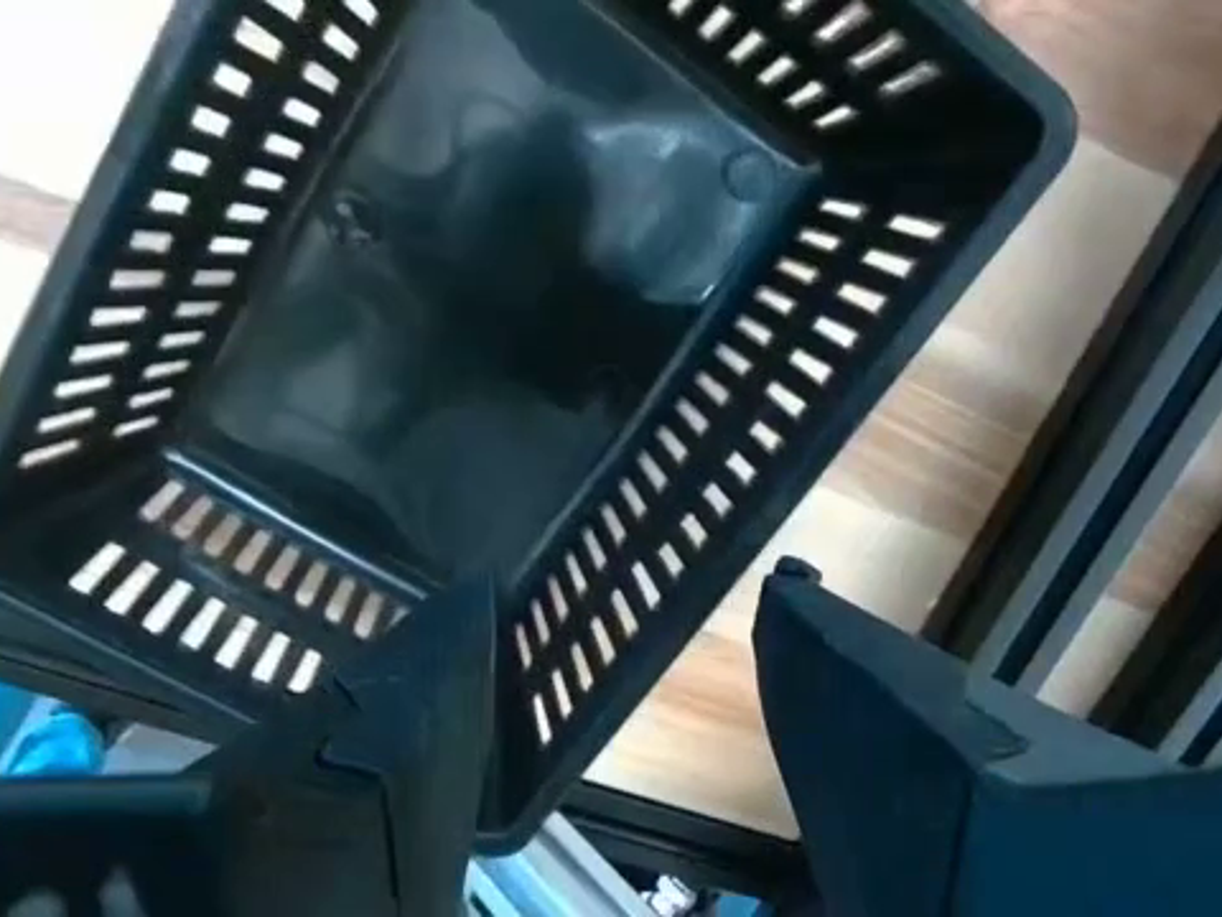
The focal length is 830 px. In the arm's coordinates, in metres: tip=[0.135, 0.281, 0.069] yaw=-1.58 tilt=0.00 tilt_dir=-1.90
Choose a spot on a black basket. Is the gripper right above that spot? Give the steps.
Black basket: at (484, 357)
Where the gripper would land: (597, 415)
Offset right in the image ≈ -0.025 m
Offset up in the image ≈ 0.014 m
Image right, in the arm's axes = (cos(yaw), sin(yaw)) = (cos(-1.58), sin(-1.58)) = (-0.009, -1.000)
Image up, in the arm's axes = (-sin(yaw), cos(yaw)) = (1.000, -0.009)
Move = offset right * image right + offset up * image up = -0.025 * (-0.009, -1.000) + 0.014 * (1.000, -0.009) = (0.014, 0.025) m
New position = tip + move = (0.135, 0.281) + (0.014, 0.025) = (0.149, 0.306) m
Length of the move = sqrt(0.014^2 + 0.025^2) = 0.029 m
Lined up (within 0.02 m)? 0.029 >= 0.02, so no
